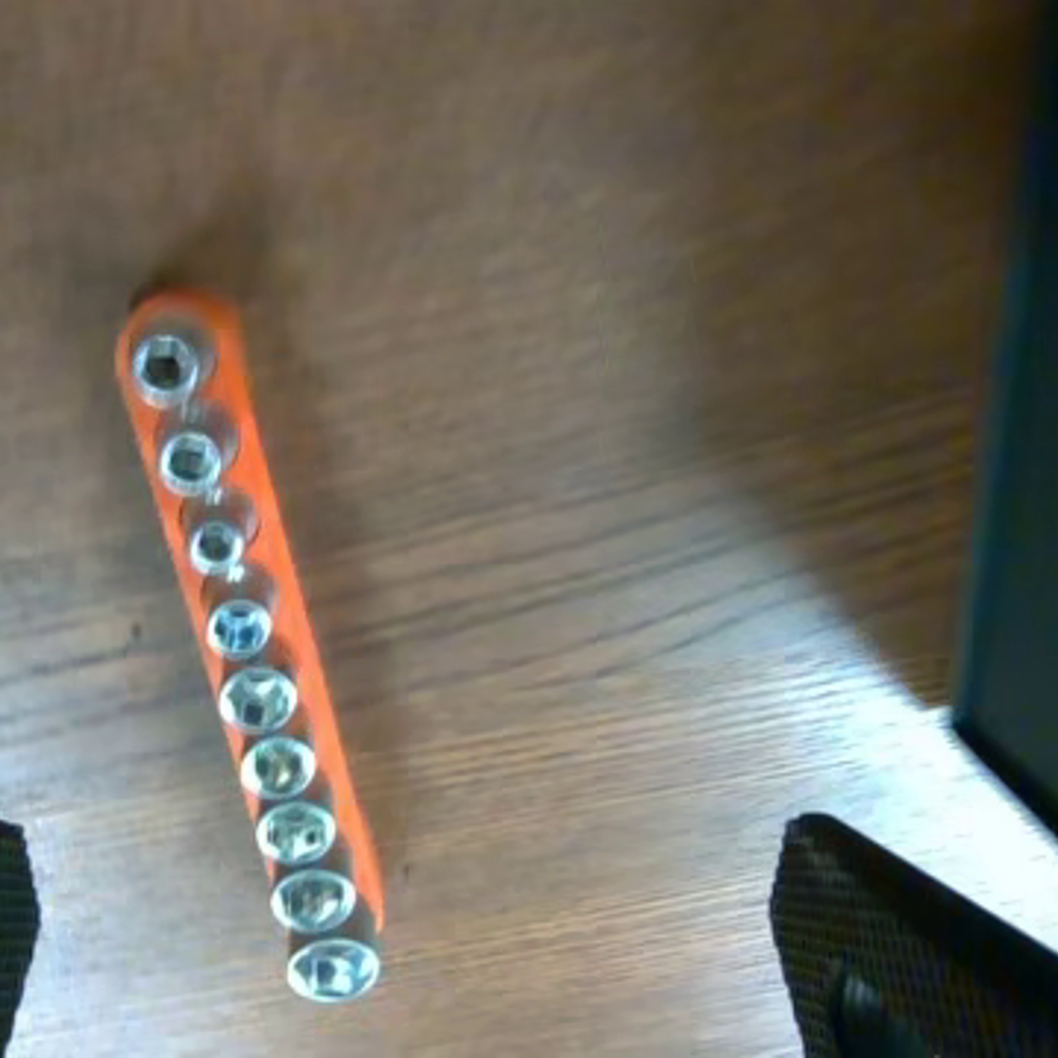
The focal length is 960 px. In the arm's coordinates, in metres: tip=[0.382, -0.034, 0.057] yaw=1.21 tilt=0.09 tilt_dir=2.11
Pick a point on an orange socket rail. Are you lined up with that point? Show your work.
Orange socket rail: at (183, 339)
Where the gripper would land: (385, 582)
Offset right in the image: about -0.026 m
Offset up in the image: about 0.043 m
Image right, in the arm's axes = (cos(yaw), sin(yaw)) = (cos(1.21), sin(1.21)) = (0.353, 0.936)
Image up, in the arm's axes = (-sin(yaw), cos(yaw)) = (-0.936, 0.353)
Move = offset right * image right + offset up * image up = -0.026 * (0.353, 0.936) + 0.043 * (-0.936, 0.353) = (-0.049, -0.009) m
Goal = tip + move = (0.382, -0.034) + (-0.049, -0.009) = (0.333, -0.043) m
Length of the move = sqrt((-0.049)^2 + (-0.009)^2) = 0.050 m
Lined up (within 0.02 m)? 0.050 >= 0.02, so no
